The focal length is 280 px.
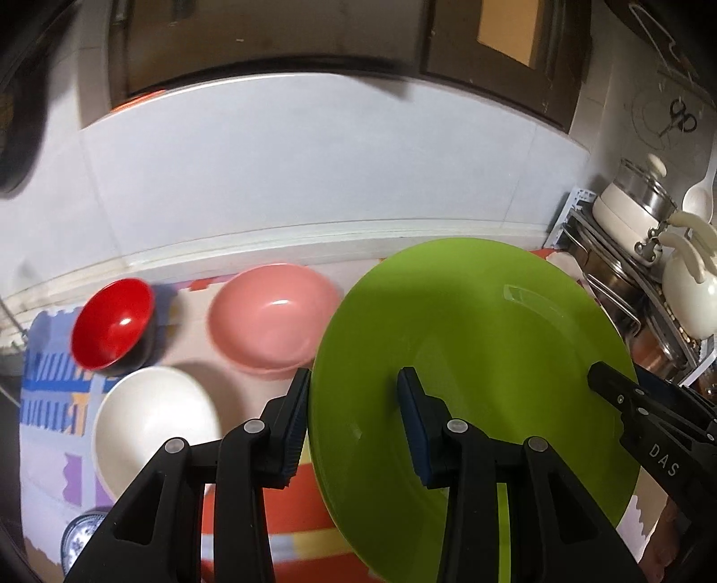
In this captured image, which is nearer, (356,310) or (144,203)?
(356,310)

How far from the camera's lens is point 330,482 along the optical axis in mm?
86

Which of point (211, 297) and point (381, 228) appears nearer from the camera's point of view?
point (211, 297)

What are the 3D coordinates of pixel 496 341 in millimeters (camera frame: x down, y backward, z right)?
(23, -153, 87)

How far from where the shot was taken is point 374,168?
0.963ft

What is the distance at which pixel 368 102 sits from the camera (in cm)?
23.0

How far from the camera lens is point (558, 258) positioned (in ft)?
1.345

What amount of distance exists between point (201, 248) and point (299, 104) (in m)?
0.207

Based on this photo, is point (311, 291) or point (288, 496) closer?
point (288, 496)

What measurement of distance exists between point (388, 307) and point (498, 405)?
0.085 meters

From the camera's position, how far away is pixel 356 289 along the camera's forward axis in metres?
0.139

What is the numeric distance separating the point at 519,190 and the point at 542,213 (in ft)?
0.330

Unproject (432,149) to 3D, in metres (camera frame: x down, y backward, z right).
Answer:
(-0.188, -0.287, 0.094)

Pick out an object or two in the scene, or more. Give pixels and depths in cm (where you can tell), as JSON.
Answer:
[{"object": "pink bowl", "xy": [274, 315], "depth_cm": 28.4}, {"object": "large green plate", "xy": [483, 340], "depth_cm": 15.3}, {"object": "small blue-patterned dish", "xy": [79, 543]}, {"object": "white bowl", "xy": [153, 420], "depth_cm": 18.6}, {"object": "tiled wall", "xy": [313, 179], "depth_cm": 28.5}, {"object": "red bowl", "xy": [113, 323]}]

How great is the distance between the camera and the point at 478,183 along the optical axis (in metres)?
0.338

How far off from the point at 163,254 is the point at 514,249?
0.381m

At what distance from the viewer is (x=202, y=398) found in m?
0.179

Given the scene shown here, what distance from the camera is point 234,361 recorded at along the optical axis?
0.207 m
